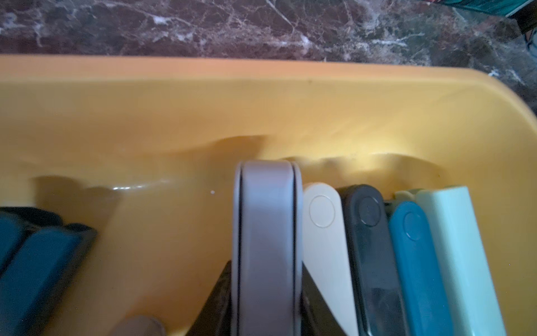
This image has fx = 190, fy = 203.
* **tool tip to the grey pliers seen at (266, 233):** 3.6 centimeters.
